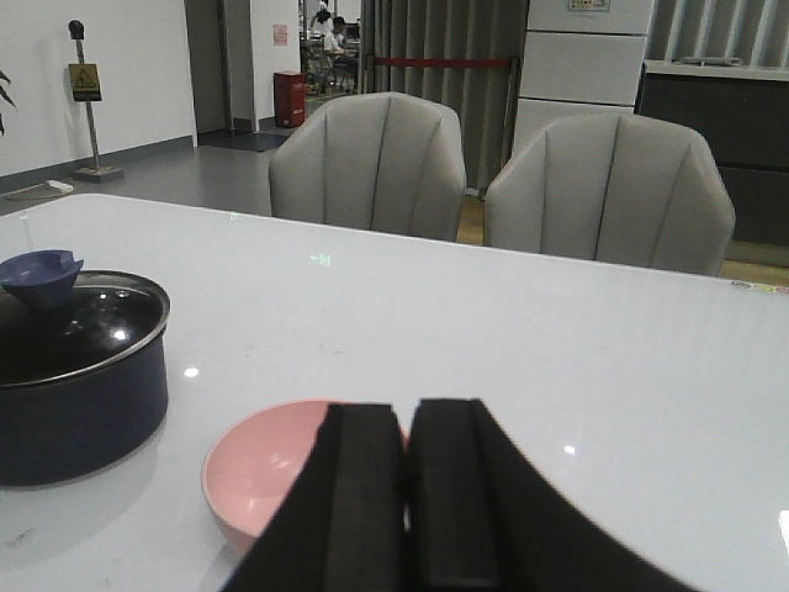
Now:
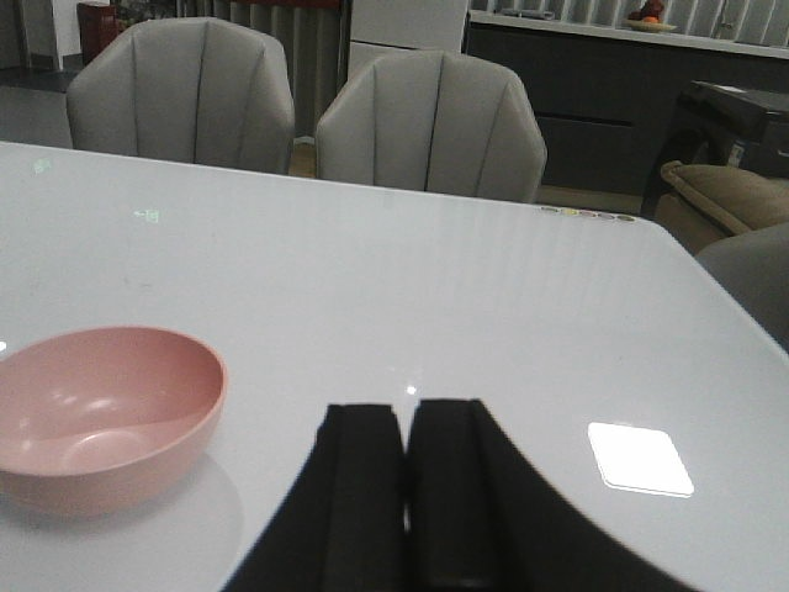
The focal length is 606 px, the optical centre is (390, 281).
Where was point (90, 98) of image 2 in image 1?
[288, 167]
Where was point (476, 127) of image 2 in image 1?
[654, 190]
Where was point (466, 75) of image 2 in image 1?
[643, 137]
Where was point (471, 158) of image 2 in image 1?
[648, 222]
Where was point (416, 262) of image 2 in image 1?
[590, 340]
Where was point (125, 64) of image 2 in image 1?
[318, 137]
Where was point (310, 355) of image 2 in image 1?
hidden
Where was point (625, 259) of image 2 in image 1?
out of view
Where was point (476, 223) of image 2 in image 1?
[655, 300]
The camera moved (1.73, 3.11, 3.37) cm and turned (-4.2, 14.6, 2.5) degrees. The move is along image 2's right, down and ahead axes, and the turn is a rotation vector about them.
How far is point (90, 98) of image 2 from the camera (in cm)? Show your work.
Match in image 1: (288, 167)
Lens distortion: small
With the camera's turn undone = (288, 167) rotated by (4.2, -14.6, -2.5) degrees = (108, 117)
Parallax in y = 117 - 98 = 19 px
Pixels from centre = 117 - 281 = -164 px
Depth = (focal length * move down - pixels from centre * move ahead) / parallax = (606 * 3.11 - (-164) * 3.37) / 19 = (1884.66 - (-552.68)) / 19 = 2437.34 / 19 = 128.3 cm
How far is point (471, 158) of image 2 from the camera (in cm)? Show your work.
Match in image 1: (648, 222)
Lens distortion: small
With the camera's turn undone = (648, 222) rotated by (4.2, -14.6, -2.5) degrees = (478, 175)
Parallax in y = 175 - 158 = 17 px
Pixels from centre = 175 - 281 = -106 px
Depth = (focal length * move down - pixels from centre * move ahead) / parallax = (606 * 3.11 - (-106) * 3.37) / 17 = (1884.66 - (-357.22)) / 17 = 2241.88 / 17 = 131.9 cm
